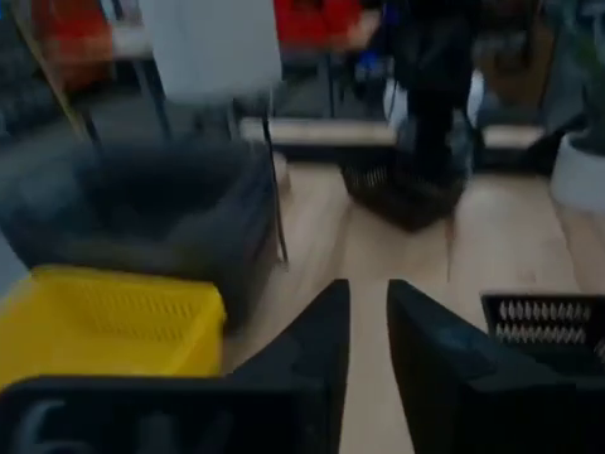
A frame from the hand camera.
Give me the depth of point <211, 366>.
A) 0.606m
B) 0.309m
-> B) 0.309m
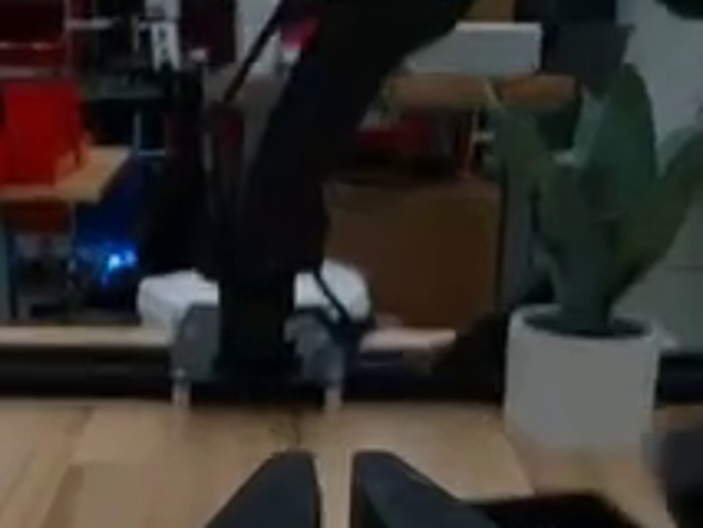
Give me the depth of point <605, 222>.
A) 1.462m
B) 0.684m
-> B) 0.684m
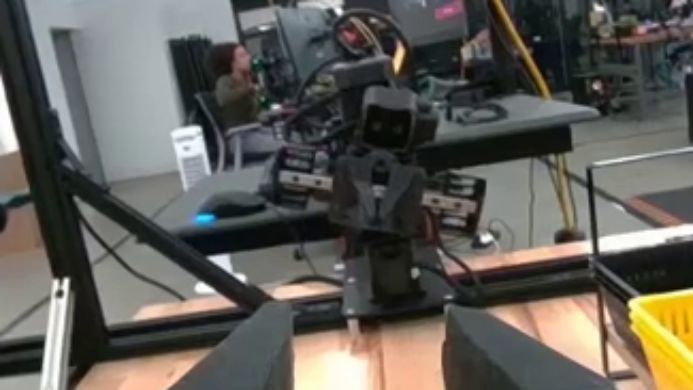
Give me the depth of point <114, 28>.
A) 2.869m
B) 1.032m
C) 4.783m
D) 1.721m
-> C) 4.783m
